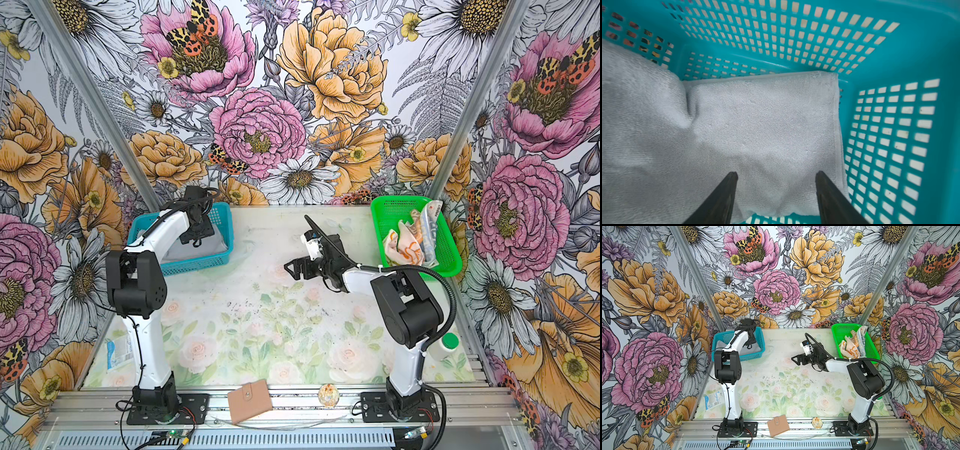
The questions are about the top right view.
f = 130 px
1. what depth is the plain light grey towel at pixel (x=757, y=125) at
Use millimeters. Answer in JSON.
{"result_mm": 174}
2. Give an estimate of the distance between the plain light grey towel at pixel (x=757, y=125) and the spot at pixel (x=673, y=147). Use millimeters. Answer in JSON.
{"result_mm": 110}
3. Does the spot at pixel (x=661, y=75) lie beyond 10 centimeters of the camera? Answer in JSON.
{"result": true}
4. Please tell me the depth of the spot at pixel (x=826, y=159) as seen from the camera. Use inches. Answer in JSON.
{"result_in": 6.3}
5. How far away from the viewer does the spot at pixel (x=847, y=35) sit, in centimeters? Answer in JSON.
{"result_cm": 12.4}
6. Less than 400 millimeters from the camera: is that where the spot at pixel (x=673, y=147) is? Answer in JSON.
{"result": true}
